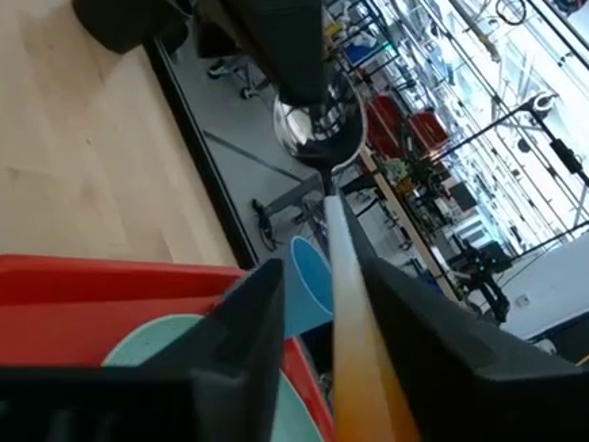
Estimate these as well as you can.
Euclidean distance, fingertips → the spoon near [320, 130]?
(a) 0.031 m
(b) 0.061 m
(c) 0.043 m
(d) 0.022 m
b

